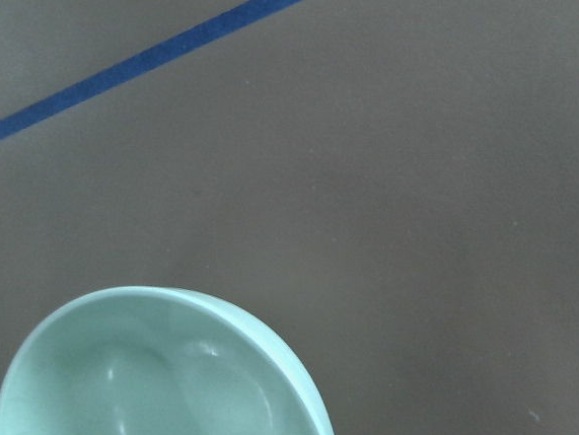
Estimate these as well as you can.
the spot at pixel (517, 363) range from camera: 7 inches
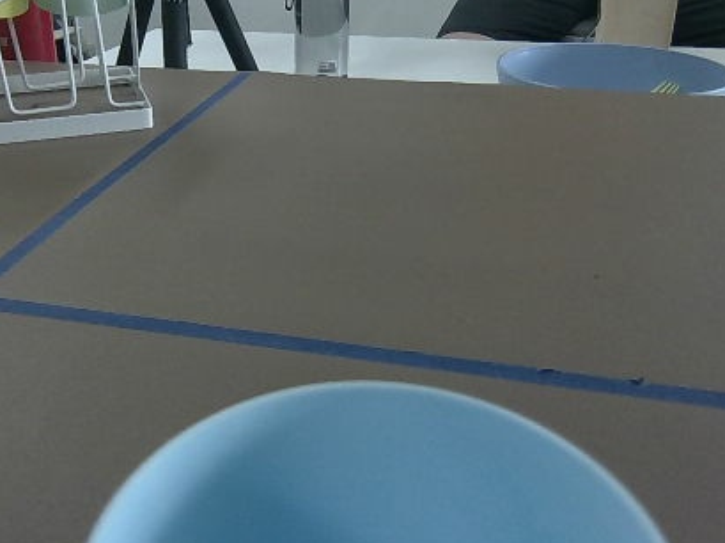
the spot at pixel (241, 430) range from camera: 7 inches
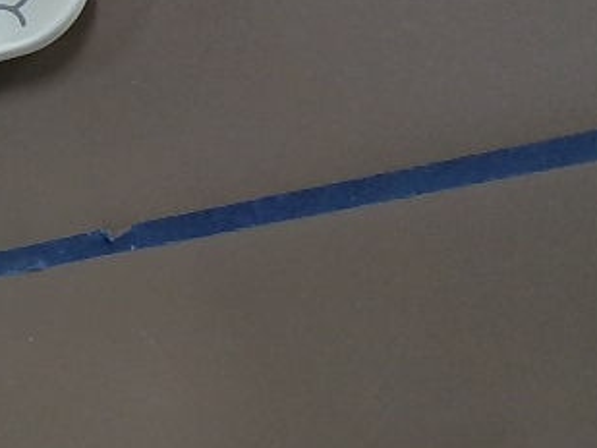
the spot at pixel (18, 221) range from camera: 13 inches
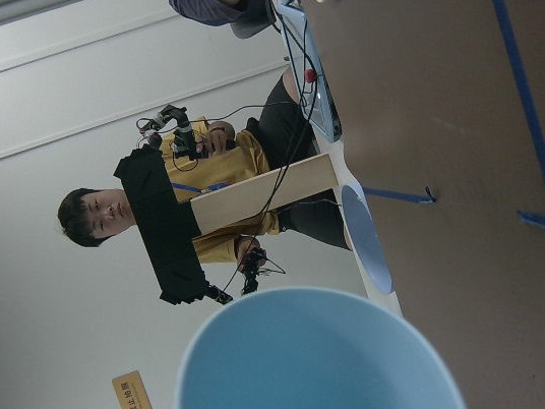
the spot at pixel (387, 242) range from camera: 26 inches
